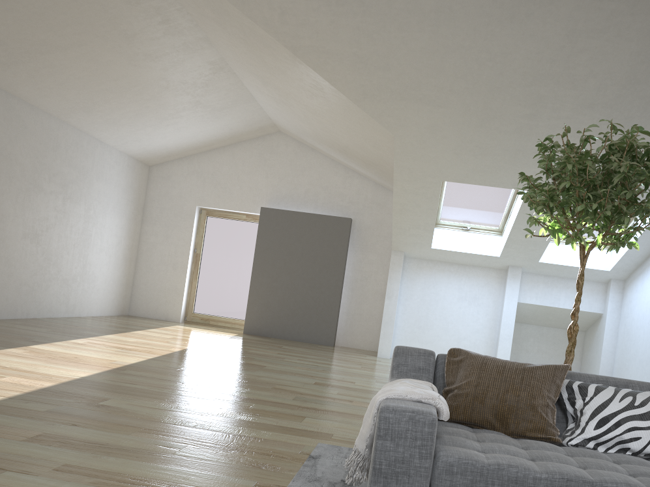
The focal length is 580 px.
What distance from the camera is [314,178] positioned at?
34.6ft

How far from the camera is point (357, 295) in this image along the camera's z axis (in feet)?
33.5

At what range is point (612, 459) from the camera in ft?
6.96

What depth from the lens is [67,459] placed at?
2598 mm

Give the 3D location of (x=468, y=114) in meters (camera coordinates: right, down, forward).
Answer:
(1.50, -1.34, 6.09)

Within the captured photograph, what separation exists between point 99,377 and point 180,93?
4.95 m

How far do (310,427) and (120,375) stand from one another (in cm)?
186

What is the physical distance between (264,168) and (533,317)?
5.40 meters

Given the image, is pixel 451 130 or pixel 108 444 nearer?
pixel 108 444

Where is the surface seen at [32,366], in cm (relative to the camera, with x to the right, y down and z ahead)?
(-231, 98, 468)

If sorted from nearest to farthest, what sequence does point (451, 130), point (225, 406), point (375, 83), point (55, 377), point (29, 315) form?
1. point (225, 406)
2. point (55, 377)
3. point (375, 83)
4. point (451, 130)
5. point (29, 315)

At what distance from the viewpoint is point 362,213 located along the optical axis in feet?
34.0

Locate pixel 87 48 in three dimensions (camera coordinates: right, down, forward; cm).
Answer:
(-263, -216, 685)

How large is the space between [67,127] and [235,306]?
4.03 metres

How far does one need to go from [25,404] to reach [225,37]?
4.60 metres

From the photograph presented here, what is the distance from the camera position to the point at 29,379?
13.8ft

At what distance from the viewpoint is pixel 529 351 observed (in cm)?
963

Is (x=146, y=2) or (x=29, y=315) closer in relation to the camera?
(x=146, y=2)

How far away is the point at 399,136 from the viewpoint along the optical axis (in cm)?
663

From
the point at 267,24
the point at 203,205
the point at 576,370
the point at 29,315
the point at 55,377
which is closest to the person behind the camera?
the point at 55,377

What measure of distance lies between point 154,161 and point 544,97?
7.38m

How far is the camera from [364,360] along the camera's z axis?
8.31 m

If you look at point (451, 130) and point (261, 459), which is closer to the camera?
point (261, 459)
